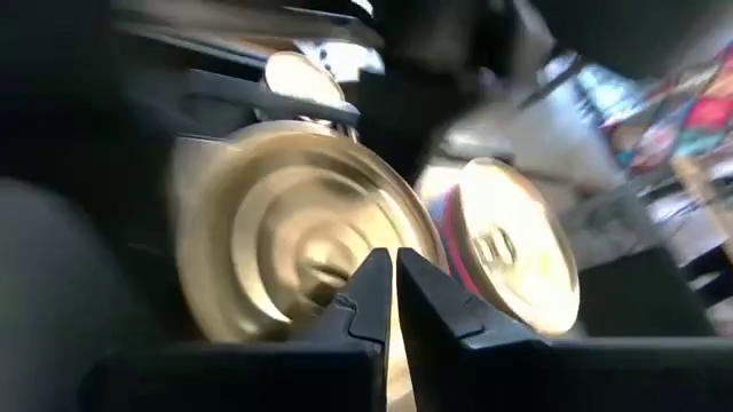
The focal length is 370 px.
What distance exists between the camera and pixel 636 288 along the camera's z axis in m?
2.138

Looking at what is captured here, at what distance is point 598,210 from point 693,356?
10.797ft

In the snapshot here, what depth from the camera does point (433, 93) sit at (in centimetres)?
14.8

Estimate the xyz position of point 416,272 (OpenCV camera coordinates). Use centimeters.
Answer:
(1.2, 1.5, 8.6)

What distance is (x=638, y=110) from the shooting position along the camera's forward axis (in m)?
3.583

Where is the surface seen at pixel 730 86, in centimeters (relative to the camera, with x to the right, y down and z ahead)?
(296.7, -98.3, 299.5)

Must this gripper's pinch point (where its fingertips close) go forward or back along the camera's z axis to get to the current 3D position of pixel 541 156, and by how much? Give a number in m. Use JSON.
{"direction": "forward", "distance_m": 3.173}

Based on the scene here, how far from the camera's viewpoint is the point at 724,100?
2.994 metres

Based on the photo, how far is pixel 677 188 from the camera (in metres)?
2.452

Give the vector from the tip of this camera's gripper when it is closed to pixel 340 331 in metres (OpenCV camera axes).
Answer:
(-0.015, 0.002, -0.049)

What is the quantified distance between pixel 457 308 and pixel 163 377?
0.166 ft

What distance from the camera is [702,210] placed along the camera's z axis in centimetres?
223.4

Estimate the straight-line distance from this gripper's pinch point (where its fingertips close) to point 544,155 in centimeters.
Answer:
364.8

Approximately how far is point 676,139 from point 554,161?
1.027 metres

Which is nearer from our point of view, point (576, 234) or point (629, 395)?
point (629, 395)

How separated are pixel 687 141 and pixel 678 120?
9.58 inches

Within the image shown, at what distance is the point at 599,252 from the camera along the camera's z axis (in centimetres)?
279.3

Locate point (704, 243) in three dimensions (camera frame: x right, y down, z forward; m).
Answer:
(2.102, 0.223, 2.271)

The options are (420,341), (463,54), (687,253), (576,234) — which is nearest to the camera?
(420,341)

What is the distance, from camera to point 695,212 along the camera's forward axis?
7.714 ft

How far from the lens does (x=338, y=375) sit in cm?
3.3

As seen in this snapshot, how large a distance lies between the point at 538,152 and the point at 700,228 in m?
1.290

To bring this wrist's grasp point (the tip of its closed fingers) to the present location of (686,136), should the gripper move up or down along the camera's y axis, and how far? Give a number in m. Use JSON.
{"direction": "up", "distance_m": 0.625}

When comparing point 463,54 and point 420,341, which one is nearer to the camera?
point 420,341

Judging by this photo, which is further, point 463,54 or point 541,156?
point 541,156

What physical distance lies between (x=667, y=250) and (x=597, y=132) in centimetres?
216.5

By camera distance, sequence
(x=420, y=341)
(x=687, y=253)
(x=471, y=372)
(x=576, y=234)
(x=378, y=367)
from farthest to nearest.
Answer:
(x=576, y=234)
(x=687, y=253)
(x=420, y=341)
(x=471, y=372)
(x=378, y=367)
